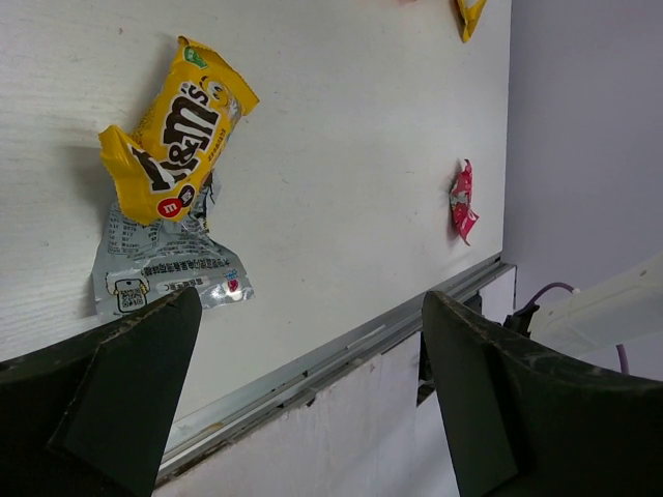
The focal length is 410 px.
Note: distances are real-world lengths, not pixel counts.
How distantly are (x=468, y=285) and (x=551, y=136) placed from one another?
31.3 centimetres

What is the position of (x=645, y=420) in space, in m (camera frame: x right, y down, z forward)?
(0.038, 0.020, 0.048)

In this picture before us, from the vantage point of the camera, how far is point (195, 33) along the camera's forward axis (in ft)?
0.838

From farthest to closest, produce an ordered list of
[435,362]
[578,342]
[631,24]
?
1. [631,24]
2. [578,342]
3. [435,362]

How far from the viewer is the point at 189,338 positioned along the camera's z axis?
140 millimetres

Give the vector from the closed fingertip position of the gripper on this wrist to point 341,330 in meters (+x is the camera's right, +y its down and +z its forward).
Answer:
(0.023, 0.061, 0.255)

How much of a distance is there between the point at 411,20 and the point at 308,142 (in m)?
0.221

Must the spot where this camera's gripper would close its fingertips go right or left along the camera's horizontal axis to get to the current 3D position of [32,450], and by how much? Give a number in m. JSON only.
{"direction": "left", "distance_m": 0.043}

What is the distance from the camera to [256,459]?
1.086 ft

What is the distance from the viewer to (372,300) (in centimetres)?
44.0

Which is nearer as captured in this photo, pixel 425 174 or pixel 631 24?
pixel 425 174

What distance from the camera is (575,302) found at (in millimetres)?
445

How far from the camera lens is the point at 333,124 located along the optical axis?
14.30 inches

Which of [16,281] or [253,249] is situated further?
[253,249]

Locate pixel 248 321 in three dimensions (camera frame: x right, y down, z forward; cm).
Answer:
(-5.8, 5.3, 31.3)

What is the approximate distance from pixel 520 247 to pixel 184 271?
2.375 feet

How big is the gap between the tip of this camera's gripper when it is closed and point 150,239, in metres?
0.128

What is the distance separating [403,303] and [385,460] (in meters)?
0.199

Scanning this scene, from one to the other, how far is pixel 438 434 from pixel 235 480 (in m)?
0.413

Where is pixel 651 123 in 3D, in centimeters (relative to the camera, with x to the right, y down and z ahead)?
(51.4, -20.2, 63.2)

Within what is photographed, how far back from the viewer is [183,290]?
138 mm

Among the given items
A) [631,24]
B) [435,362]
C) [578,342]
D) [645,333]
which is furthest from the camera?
[631,24]

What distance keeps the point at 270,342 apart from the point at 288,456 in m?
0.113

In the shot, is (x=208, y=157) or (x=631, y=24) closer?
(x=208, y=157)

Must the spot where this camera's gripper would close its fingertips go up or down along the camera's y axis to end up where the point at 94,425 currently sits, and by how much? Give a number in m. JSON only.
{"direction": "down", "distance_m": 0.019}

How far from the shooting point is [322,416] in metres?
0.391

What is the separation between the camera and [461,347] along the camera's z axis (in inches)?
4.23
